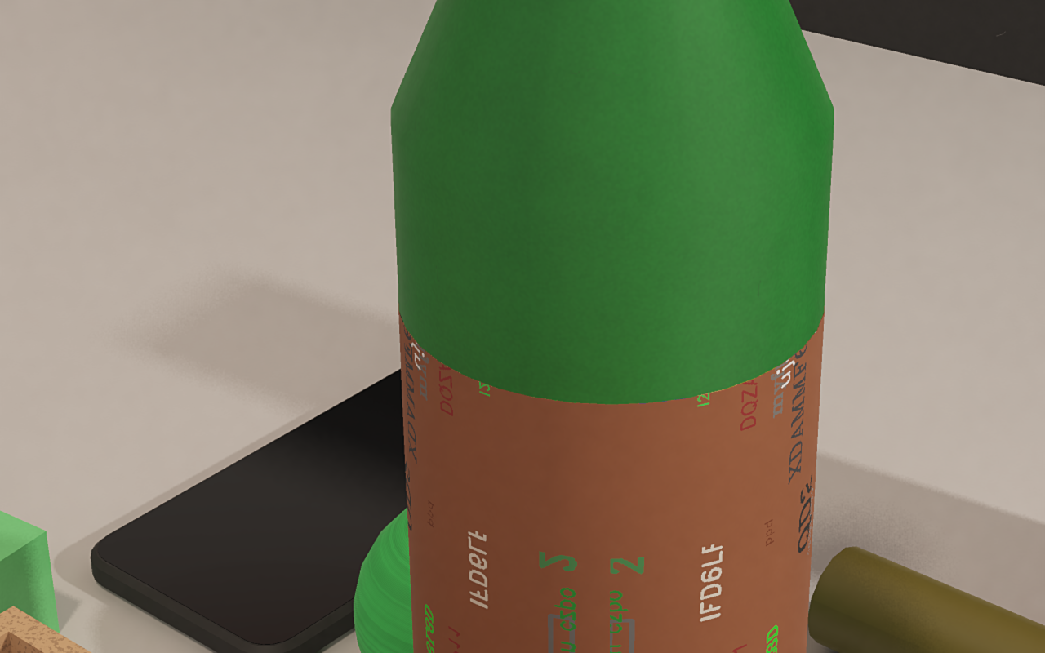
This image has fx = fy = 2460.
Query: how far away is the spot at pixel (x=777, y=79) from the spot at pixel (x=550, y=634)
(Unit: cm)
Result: 10.6 cm
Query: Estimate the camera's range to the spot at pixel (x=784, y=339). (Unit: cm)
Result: 41.5 cm
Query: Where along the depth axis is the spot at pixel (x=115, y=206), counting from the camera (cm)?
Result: 80.4 cm
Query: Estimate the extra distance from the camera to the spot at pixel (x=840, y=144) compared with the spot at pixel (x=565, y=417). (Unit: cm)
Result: 43.0 cm
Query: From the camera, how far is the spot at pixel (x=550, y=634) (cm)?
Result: 43.2 cm
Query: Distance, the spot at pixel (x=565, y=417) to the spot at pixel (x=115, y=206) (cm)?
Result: 42.3 cm
